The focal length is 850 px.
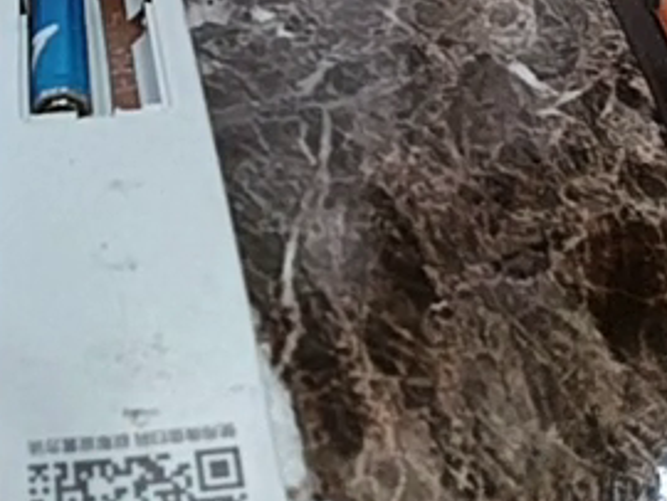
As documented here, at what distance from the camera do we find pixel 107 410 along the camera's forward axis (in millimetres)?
100

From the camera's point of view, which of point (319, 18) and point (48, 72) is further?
point (319, 18)

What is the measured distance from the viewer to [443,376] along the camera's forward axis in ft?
0.420

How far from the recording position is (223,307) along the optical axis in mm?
112

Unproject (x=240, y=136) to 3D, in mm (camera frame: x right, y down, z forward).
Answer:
(-17, -21, 154)

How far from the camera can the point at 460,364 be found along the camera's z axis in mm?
129

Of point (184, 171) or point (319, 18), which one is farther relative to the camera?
point (319, 18)

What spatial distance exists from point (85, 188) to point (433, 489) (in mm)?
67

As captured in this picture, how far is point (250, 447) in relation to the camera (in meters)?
0.100

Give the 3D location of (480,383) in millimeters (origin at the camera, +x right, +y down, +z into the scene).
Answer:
(23, 20, 127)

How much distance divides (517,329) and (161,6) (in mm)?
85

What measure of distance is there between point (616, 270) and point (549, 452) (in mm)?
36

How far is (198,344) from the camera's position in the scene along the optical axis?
10.8cm

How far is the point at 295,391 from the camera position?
125 millimetres

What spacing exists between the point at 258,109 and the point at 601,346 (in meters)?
0.076

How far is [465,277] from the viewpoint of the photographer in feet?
0.454

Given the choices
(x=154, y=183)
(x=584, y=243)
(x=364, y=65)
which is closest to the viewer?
(x=154, y=183)

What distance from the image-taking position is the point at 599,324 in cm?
13.4

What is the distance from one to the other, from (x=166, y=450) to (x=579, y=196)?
0.291 feet

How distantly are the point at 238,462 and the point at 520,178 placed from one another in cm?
7.9

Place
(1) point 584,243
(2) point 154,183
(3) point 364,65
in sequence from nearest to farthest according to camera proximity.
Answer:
(2) point 154,183 → (1) point 584,243 → (3) point 364,65

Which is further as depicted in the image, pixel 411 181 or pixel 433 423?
pixel 411 181

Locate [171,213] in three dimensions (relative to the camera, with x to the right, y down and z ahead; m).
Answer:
(-0.023, -0.005, 0.119)
